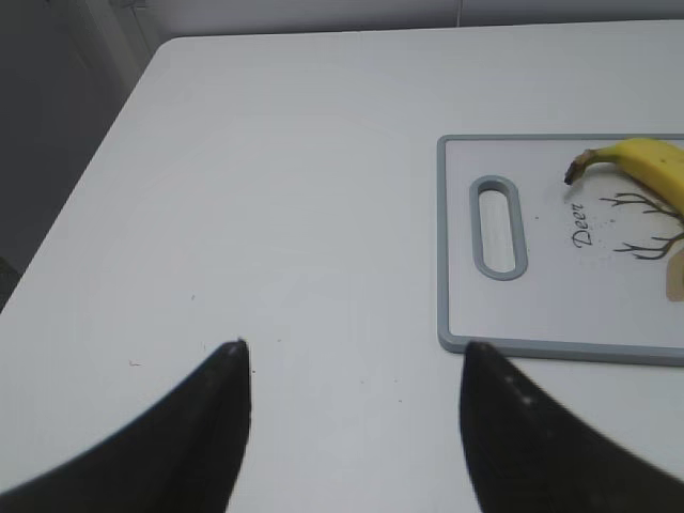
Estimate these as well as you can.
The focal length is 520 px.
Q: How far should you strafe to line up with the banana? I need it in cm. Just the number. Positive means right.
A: 24.2
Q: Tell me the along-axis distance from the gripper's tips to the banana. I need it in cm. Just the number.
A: 31.9
